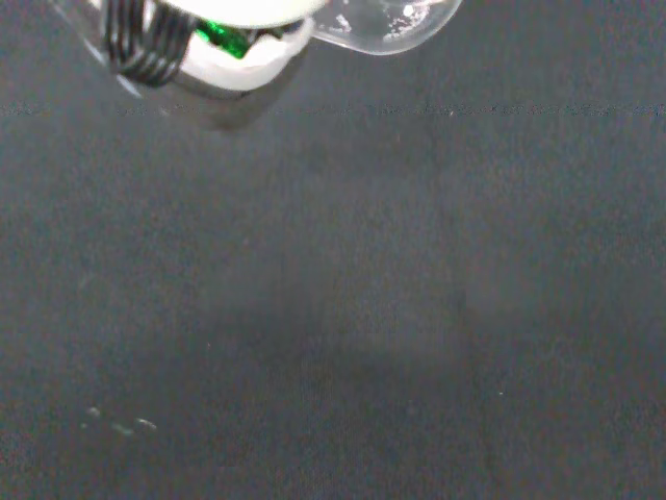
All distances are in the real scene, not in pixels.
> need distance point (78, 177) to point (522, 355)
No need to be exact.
16cm.
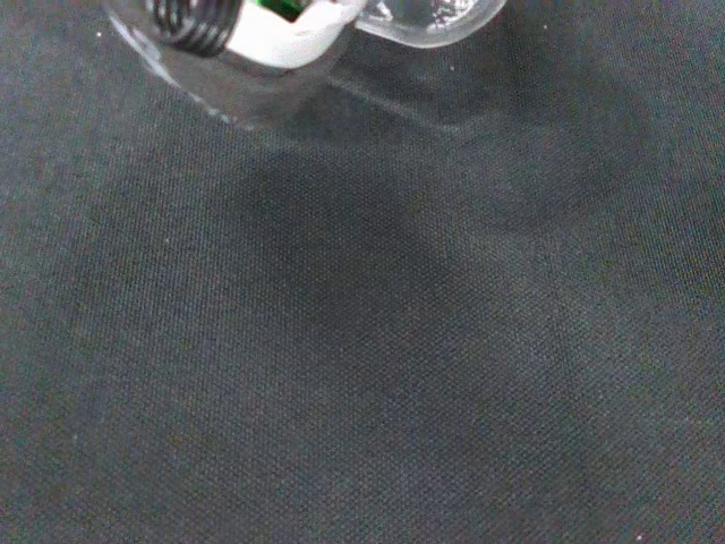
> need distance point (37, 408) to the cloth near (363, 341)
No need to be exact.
6cm.
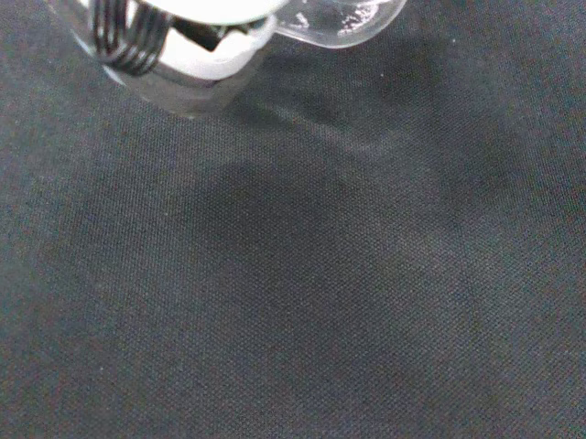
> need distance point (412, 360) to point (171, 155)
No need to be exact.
8cm.
